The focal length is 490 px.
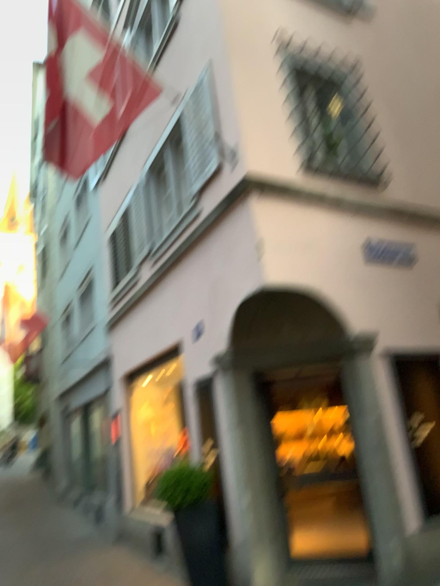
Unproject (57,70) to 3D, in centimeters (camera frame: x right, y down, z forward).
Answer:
(-138, -185, 420)

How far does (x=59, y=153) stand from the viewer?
403 cm

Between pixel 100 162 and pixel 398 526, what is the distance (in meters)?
3.99

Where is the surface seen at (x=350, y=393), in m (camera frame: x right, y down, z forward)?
(1.26, 1.03, 4.72)

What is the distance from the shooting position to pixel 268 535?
4562 mm

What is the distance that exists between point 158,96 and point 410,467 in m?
4.18

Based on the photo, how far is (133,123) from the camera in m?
4.37

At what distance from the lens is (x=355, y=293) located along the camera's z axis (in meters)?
4.74

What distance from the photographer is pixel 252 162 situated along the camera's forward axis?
4672 millimetres

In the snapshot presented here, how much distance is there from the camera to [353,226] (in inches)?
194

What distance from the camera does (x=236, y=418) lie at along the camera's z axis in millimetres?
4684

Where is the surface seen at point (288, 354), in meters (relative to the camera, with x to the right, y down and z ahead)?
(0.69, 0.68, 4.89)

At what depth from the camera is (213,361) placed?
4.91 m

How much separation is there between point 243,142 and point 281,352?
2082 mm

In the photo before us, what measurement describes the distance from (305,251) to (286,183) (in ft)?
2.31

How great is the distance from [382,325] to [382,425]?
956 millimetres

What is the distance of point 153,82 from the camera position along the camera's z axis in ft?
15.8

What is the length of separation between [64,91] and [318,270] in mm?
2720
